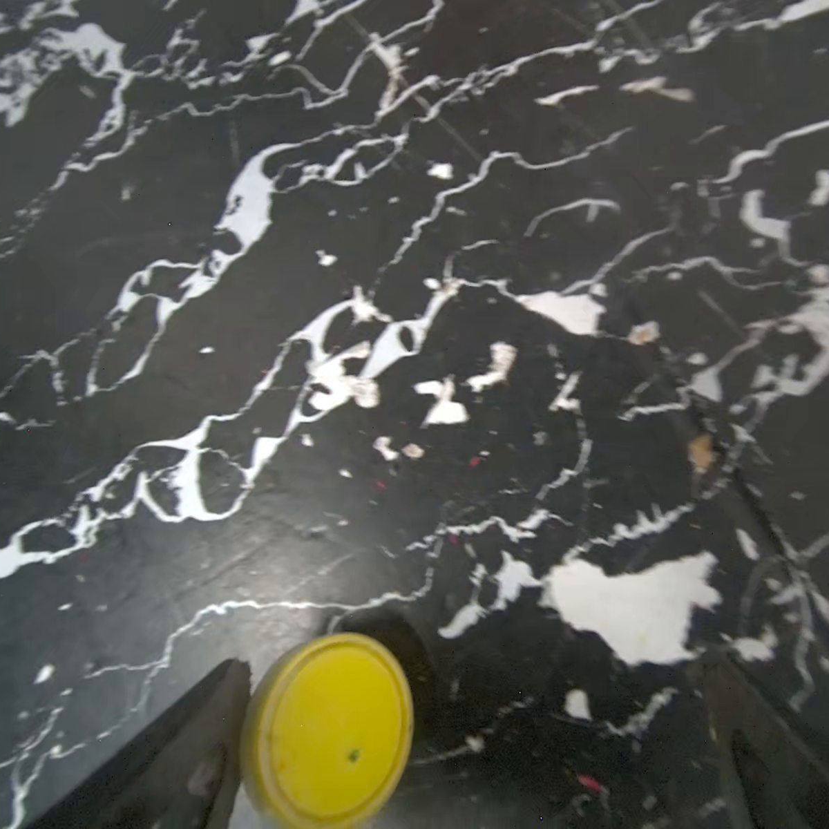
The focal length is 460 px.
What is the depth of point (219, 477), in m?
0.124
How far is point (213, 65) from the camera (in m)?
0.149
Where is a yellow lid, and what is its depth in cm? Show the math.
Pixel: (326, 747)
Edges: (245, 731), (412, 731)
Size in the image = 412 - 245 = 167 px
Physical size: about 3.0 cm
Distance from the camera = focal length * physical size / size in the image = 460 * 3.0 / 167 = 8.3 cm
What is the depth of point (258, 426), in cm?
12.6
